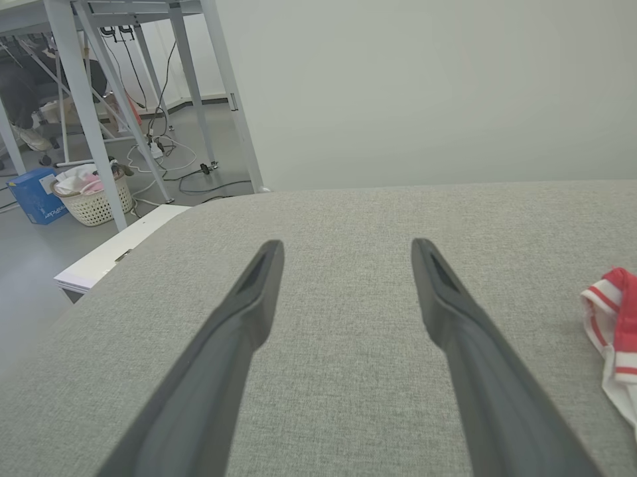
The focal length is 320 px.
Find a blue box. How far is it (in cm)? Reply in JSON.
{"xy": [44, 207], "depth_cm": 130.3}
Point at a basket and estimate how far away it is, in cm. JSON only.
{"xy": [87, 207], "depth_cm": 119.4}
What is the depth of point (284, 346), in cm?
23.7
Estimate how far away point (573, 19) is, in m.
0.461
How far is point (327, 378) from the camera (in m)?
0.212
